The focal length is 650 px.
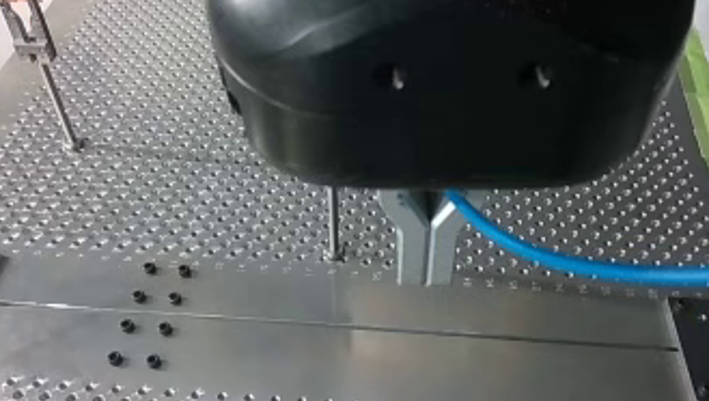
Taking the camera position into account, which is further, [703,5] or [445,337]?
[703,5]

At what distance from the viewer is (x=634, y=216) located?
625mm

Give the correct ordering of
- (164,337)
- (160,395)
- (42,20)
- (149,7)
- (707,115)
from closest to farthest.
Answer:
(160,395) < (164,337) < (42,20) < (707,115) < (149,7)

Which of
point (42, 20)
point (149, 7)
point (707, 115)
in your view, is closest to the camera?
point (42, 20)

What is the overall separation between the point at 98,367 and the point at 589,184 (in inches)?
19.00

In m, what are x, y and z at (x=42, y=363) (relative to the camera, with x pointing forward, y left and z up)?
(0.512, 0.242, -0.126)

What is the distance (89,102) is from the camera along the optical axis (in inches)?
29.30

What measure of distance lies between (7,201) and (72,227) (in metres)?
0.08

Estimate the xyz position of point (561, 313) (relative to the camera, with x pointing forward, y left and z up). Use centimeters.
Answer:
(54.6, -17.5, -9.6)

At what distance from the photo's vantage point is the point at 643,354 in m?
0.52

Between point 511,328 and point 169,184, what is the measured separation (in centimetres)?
35.6

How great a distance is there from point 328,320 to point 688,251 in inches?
13.31

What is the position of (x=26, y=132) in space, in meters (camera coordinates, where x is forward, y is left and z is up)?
(0.705, 0.343, 0.071)

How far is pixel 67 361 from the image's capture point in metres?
0.51

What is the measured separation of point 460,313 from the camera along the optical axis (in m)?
0.55

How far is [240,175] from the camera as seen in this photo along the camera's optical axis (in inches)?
26.14

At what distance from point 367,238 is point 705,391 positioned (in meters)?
0.30

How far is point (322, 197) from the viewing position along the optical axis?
0.64 m

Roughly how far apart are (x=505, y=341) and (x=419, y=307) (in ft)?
0.25

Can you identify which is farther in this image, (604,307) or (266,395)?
(604,307)

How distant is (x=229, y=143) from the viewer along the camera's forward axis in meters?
0.70

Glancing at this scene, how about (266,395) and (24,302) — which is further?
(24,302)

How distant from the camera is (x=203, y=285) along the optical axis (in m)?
0.57
